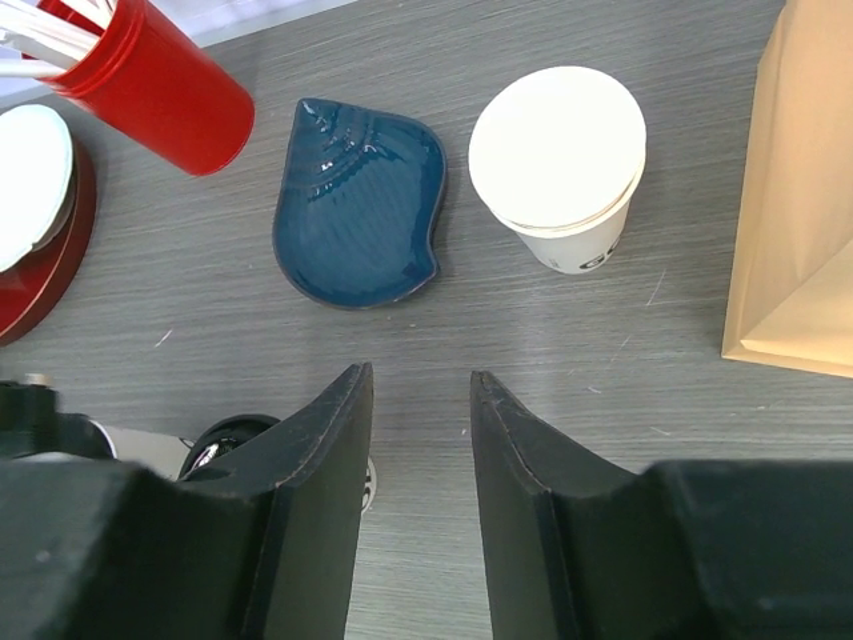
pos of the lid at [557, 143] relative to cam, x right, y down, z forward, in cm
[6.6, -9.0, 26.7]
